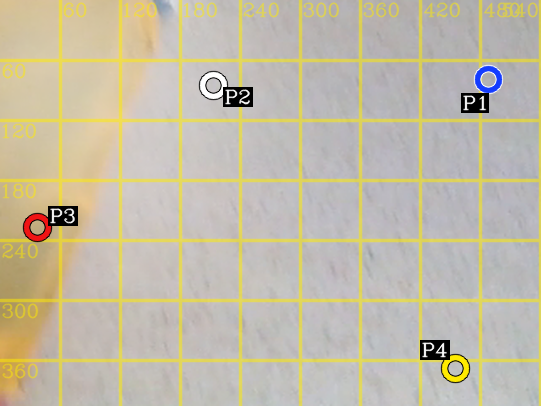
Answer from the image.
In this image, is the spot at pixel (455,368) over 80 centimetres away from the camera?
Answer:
No.
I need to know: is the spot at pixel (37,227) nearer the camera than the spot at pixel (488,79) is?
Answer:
Yes.
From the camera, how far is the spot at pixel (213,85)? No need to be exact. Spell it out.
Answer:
Forty centimetres.
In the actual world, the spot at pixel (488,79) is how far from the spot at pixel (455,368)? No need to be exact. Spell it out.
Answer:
Twenty-two centimetres.
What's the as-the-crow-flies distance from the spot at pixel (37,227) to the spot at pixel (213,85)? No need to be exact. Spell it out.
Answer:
Nineteen centimetres.
